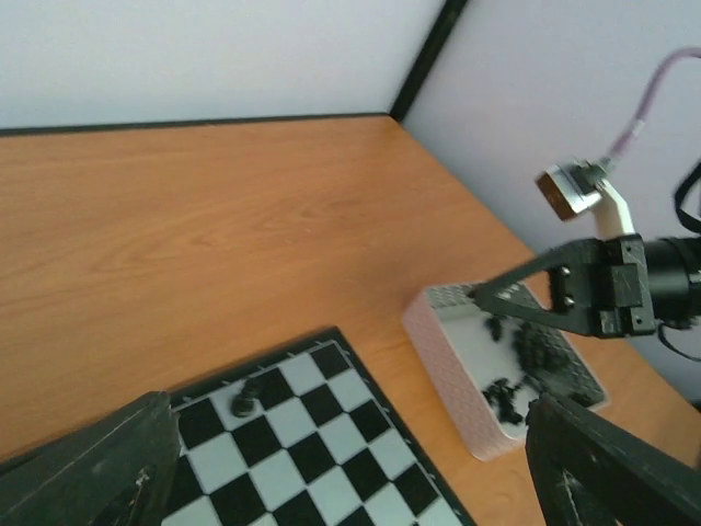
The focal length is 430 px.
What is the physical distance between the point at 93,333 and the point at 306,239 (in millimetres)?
246

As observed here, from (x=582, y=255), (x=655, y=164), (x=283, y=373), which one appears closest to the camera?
(x=582, y=255)

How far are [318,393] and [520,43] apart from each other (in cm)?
65.8

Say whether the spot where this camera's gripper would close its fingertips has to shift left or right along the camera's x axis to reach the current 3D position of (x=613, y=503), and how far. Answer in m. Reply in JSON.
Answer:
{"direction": "right", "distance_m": 0.043}

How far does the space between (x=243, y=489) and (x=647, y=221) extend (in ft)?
2.16

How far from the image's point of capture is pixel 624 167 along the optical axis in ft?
2.10

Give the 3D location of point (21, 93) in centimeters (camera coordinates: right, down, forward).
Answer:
(-35.9, -18.8, 46.7)

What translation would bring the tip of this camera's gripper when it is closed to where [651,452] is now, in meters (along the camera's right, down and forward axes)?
(0.045, -0.006, -0.030)

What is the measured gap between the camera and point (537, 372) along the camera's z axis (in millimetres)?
496

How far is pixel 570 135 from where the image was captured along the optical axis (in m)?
0.68

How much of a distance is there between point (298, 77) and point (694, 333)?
0.72 meters

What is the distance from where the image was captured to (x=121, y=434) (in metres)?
0.08

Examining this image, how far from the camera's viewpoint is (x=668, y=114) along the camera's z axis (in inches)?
23.10

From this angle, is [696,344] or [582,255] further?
[696,344]

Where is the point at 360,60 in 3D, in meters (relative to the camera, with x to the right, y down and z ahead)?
(0.024, -0.354, 0.742)

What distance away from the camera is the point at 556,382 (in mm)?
494

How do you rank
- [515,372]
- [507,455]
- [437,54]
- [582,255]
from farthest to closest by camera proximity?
[437,54] → [515,372] → [507,455] → [582,255]

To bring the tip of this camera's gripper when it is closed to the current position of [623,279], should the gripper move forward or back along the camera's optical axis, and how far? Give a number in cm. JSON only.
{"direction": "forward", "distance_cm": 17.3}

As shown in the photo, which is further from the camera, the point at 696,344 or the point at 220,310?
the point at 696,344

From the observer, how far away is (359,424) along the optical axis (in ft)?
1.19

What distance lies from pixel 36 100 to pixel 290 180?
30.2 cm

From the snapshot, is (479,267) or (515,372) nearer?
(515,372)

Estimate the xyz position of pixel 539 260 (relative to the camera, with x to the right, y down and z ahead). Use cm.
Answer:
(13.7, -0.3, 30.5)

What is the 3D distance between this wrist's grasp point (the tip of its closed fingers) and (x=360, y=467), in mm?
273

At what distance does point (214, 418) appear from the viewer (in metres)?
0.32

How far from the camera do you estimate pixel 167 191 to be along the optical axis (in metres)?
0.48

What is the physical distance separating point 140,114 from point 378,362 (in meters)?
0.45
